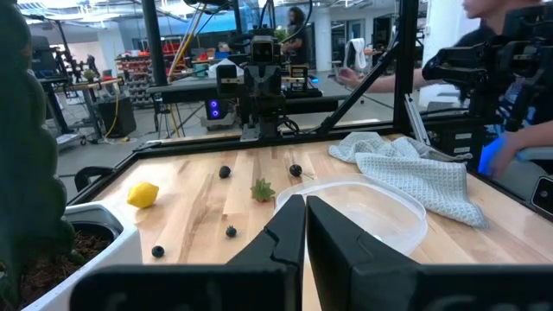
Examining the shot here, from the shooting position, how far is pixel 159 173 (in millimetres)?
831

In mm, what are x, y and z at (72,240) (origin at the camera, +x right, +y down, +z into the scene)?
(-153, 61, 204)

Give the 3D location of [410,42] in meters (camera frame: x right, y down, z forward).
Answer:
(0.380, -0.331, 0.798)

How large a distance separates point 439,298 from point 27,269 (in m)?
0.26

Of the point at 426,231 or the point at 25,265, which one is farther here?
the point at 426,231

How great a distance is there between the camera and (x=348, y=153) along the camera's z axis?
2.663 feet

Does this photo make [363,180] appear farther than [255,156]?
No

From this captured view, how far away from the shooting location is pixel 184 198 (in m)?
0.67

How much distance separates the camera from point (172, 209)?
24.84 inches

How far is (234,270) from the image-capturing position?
3.5 centimetres

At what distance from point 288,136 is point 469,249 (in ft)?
2.15

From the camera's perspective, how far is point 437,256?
37.1cm

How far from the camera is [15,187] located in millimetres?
172

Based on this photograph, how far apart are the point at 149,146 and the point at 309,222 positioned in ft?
3.38

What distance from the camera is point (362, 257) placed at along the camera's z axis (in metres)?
0.06

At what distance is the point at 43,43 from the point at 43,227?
557.2 centimetres

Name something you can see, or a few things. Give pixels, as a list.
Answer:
- person (473,36)

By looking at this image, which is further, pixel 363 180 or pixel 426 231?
pixel 363 180
